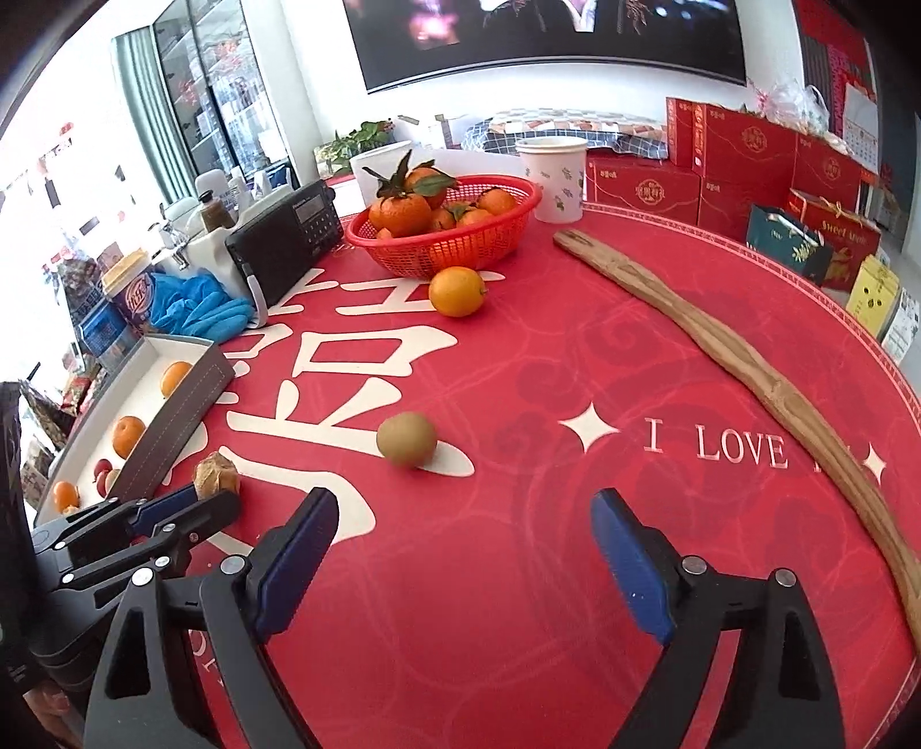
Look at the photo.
If this were one lens of a stereo pair, which would show the smaller disparity between left and right images: the paper cup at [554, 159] or the small round tan fruit at [407, 438]?
Options: the paper cup | the small round tan fruit
the paper cup
If the image were flipped left-to-right, on which side of the small round tan fruit at [407, 438] would the paper cup be, left or right?
Options: left | right
left
Which way does the small round tan fruit at [407, 438] slide in the picture if it's pulled toward the paper cup, right or left?
Options: left | right
right
